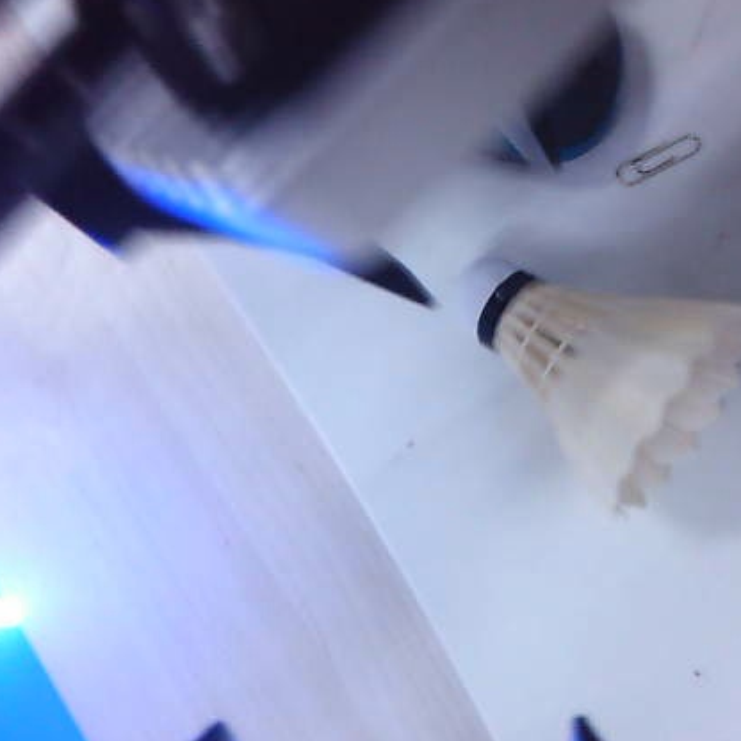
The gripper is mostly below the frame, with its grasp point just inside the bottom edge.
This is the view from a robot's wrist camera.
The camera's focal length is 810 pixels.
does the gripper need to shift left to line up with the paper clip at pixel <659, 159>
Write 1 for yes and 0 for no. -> 0
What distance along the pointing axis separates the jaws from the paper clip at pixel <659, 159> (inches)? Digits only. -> 8.2
